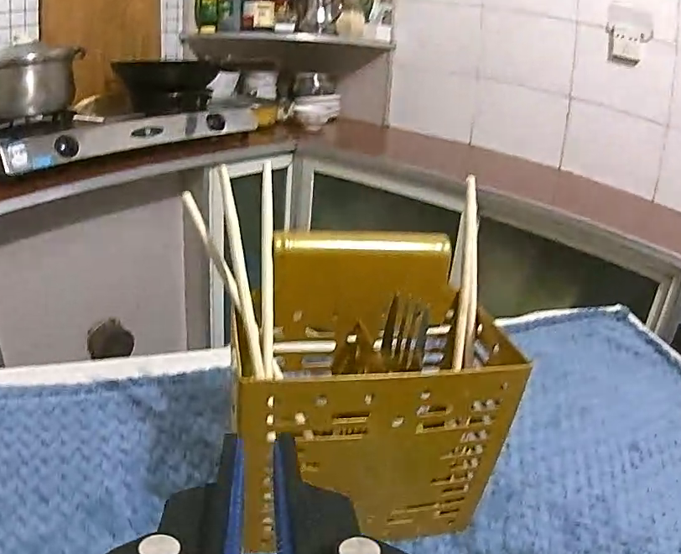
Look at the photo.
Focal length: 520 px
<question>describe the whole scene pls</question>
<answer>A kitchen seen from a gripper camera, with a gold utensil holder holding chopsticks and forks on a blue textured cloth. Behind it, a reddish-brown counter runs around the corner, with a gas stove carrying a pot and a dark wok on the left. White tiles cover the right wall and a corner shelf holds bottles and jars.</answer>
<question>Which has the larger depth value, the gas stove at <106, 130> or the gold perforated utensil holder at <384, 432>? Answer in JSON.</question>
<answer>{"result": "gas stove"}</answer>
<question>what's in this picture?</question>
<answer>A gold perforated holder with chopsticks and forks sits on a blue cloth in a kitchen, with gripper jaws in front of it.</answer>
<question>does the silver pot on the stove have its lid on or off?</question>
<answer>The lid is on.</answer>
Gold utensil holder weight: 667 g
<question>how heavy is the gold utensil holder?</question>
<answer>667 g</answer>
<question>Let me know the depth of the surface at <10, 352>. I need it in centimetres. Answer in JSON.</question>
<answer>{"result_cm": 92.8}</answer>
